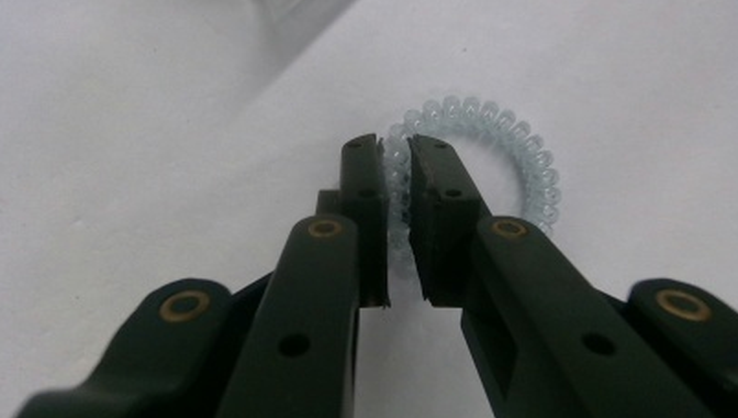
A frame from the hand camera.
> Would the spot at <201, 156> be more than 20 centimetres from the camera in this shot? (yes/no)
No
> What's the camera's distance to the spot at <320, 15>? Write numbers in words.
Eleven centimetres
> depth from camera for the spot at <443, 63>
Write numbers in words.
Eleven centimetres
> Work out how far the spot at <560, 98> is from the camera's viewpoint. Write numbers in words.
Twelve centimetres
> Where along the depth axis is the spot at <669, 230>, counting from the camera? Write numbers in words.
Twelve centimetres
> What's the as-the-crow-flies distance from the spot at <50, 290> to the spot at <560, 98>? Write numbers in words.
Fifteen centimetres
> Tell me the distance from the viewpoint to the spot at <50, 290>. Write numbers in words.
Ten centimetres
